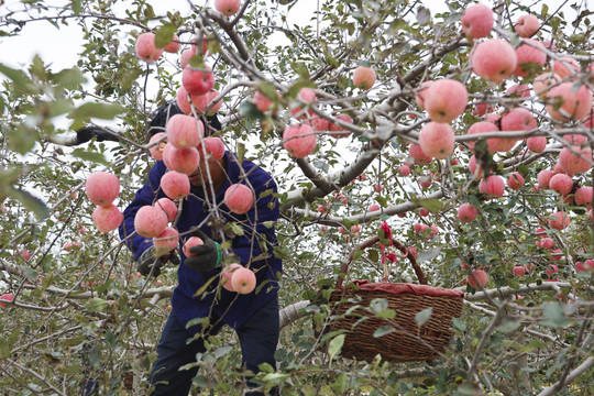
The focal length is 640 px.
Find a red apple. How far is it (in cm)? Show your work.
Location: (494, 59)
Edges: (471, 58), (516, 61)
Size in pixels = sqrt((516 - 471)^2 + (61 - 58)^2) = 45 px
True size: about 9.5 cm
Distance = focal length * true size / size in pixels = 640 * 9.5 / 45 = 135.1 cm
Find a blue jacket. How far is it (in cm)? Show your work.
Location: (240, 244)
Edges: (161, 161), (240, 326)
Size in pixels = sqrt((240 - 161)^2 + (326 - 161)^2) = 183 px
True size: about 67.1 cm
Distance = focal length * true size / size in pixels = 640 * 67.1 / 183 = 234.7 cm
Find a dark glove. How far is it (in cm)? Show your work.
Location: (205, 254)
Edges: (202, 272), (206, 234)
Size in pixels = sqrt((206 - 202)^2 + (272 - 234)^2) = 38 px
True size: about 11.0 cm
Distance = focal length * true size / size in pixels = 640 * 11.0 / 38 = 185.3 cm
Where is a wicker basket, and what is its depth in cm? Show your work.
Location: (403, 321)
Edges: (331, 312), (459, 316)
Size in pixels = sqrt((459 - 331)^2 + (316 - 312)^2) = 128 px
True size: about 38.5 cm
Distance = focal length * true size / size in pixels = 640 * 38.5 / 128 = 192.5 cm
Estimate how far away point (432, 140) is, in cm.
135.1
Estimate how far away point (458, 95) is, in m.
1.329
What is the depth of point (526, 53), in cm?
147.6
